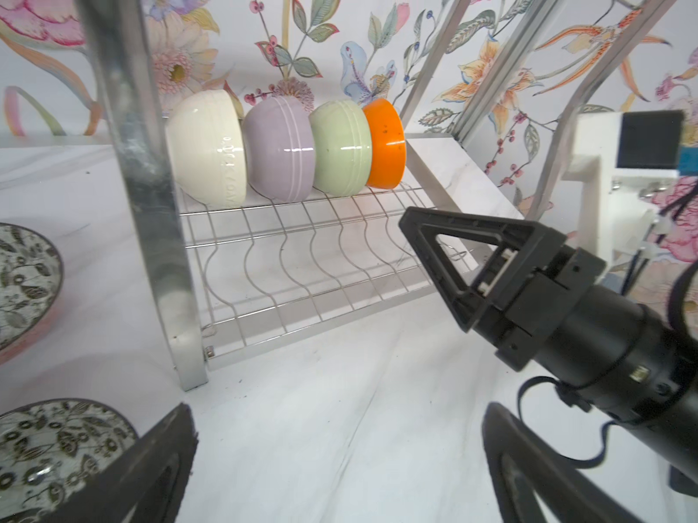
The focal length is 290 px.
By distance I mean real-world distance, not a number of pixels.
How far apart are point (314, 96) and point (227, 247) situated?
1.096 ft

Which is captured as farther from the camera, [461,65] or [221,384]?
[461,65]

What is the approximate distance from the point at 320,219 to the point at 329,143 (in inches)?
4.53

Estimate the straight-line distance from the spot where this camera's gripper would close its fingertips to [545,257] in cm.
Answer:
12.7

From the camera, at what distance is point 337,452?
27.5 centimetres

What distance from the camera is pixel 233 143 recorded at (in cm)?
26.7

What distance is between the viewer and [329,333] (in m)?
0.335

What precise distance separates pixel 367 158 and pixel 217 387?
27.6cm

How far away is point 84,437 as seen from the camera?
0.204 meters

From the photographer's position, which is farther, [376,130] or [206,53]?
[206,53]

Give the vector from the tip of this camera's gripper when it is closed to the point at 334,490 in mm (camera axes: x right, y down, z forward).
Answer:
(-9, 137, 164)

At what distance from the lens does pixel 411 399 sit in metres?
0.326

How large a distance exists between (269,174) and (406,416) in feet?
0.920

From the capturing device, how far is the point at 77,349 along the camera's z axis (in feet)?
0.813

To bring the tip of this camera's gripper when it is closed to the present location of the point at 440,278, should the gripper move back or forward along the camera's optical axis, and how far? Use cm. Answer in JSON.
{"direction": "forward", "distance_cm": 8.7}

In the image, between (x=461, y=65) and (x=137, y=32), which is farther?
(x=461, y=65)

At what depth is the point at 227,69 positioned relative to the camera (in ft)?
1.395

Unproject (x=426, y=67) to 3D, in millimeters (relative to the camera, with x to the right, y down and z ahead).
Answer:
(114, -268, 430)

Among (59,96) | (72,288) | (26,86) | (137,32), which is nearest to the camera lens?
(137,32)

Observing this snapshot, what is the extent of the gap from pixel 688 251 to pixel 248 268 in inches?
27.47

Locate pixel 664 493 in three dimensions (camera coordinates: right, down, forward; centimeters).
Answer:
(37.7, 25.9, 37.1)

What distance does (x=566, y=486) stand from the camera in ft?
0.214

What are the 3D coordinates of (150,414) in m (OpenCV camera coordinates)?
(-0.166, 0.119, 0.242)

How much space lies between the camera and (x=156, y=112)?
0.124m

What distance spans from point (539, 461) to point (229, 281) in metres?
0.313

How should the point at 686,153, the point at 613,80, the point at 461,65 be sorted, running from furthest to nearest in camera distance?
1. the point at 461,65
2. the point at 613,80
3. the point at 686,153

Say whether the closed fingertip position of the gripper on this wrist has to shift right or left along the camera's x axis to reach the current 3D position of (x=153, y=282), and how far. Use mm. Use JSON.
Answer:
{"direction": "left", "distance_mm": 97}
